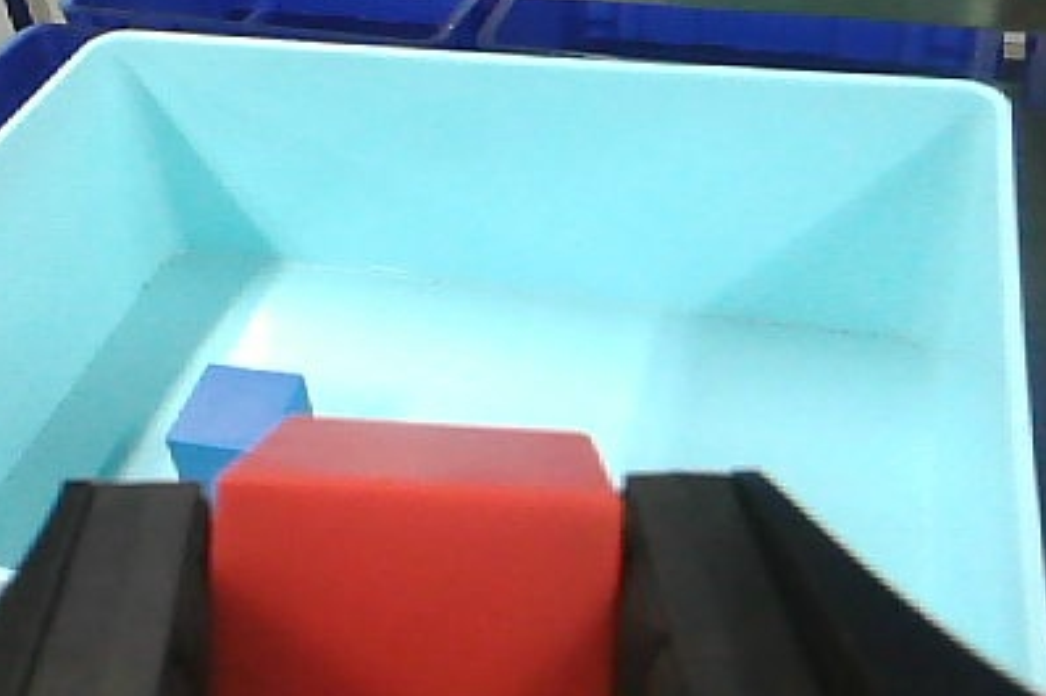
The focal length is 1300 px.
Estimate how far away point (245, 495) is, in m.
0.103
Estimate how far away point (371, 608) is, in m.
0.103
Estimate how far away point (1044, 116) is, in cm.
57.7
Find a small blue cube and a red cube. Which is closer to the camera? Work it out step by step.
Small blue cube: pixel (235, 413), depth ~ 40.5 cm
Red cube: pixel (400, 634), depth ~ 10.4 cm
Depths: 10.4 < 40.5
Closer: red cube
